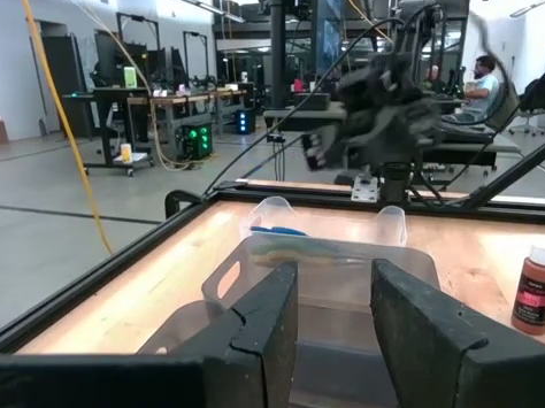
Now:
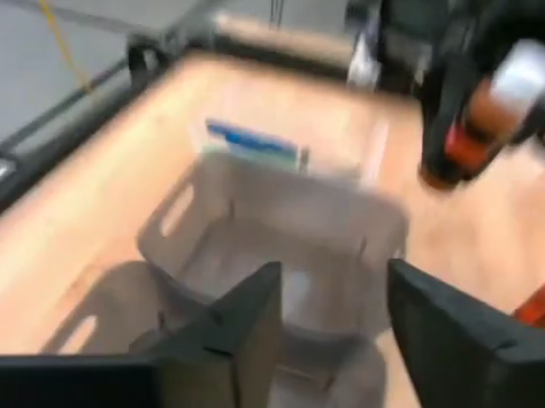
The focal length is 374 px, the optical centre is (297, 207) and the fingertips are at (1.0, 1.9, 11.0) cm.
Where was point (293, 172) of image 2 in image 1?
[322, 238]
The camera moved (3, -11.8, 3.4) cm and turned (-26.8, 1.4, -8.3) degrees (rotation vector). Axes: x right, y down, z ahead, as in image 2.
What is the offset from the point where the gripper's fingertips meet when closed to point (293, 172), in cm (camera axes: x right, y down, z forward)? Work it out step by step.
In image 1: (322, 238)
Lens distortion: small
Corrected for the turn = (322, 238) rotated by (26.8, -1.4, 8.3) degrees = (323, 59)
Shift in y = 59 − 172 = -113 px
Pixels from centre = 59 − 207 = -148 px
Depth = (focal length × move down − pixels from centre × move ahead) ÷ shift = (374 × (-11.8) − (-148) × 3.4) ÷ (-113) = (-4413.2 − (-503.2)) ÷ (-113) = -3910 ÷ (-113) = 34.6 cm
Right of the camera = (x − centre x) × depth ÷ focal length = (293 − 297) × 34.6 ÷ 374 = -0.4 cm
Down from the camera = (y − centre y) × depth ÷ focal length = (172 − 207) × 34.6 ÷ 374 = -3.2 cm
Offset = (right, down, depth) − fingertips = (-0.4, -3.2, 34.6) − (1.0, 1.9, 11.0) = (-1.4, -5.1, 23.6) cm
Would the fingertips close on that exact spot? no
